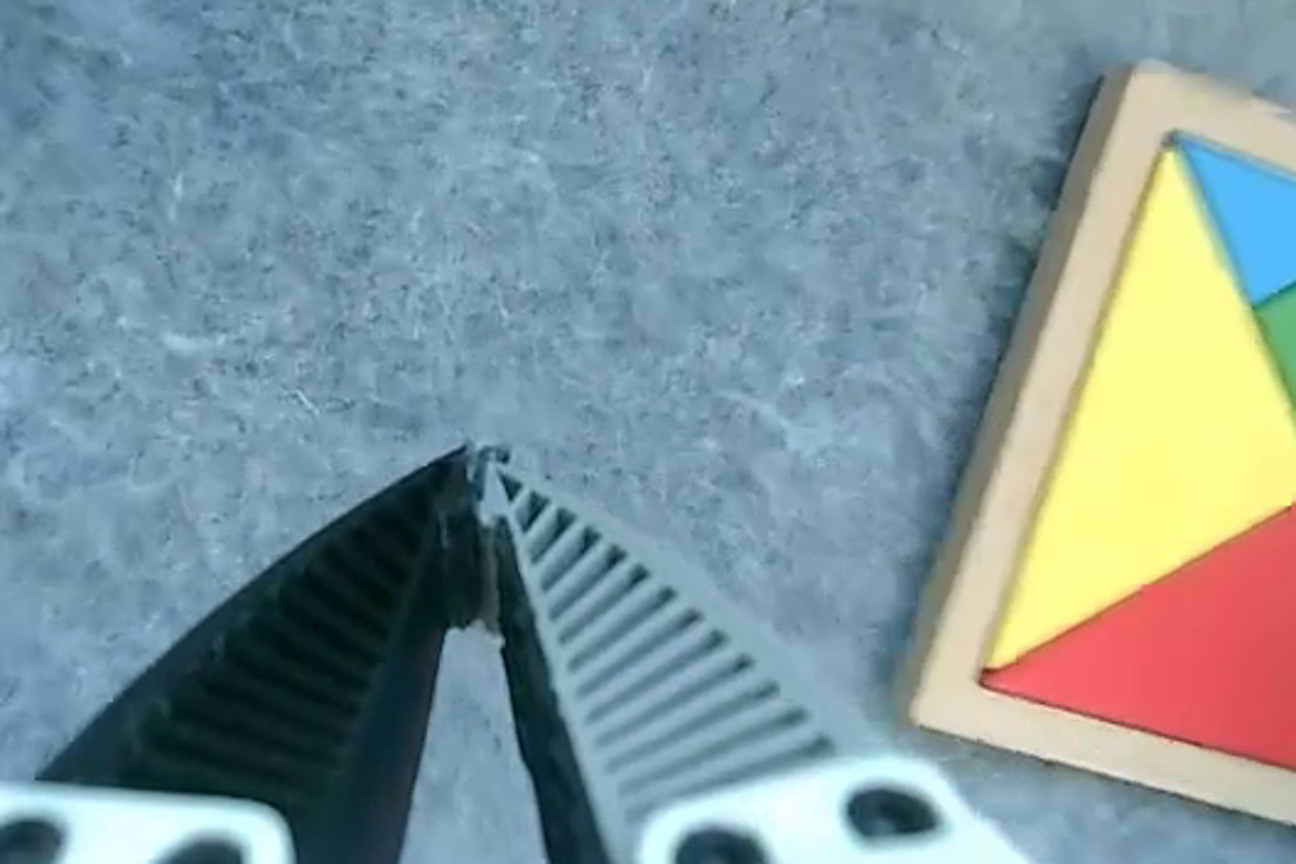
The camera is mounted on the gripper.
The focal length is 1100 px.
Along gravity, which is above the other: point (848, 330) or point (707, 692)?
point (707, 692)
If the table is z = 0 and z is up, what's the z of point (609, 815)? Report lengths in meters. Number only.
0.112
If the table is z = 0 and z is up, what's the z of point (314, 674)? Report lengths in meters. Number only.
0.093
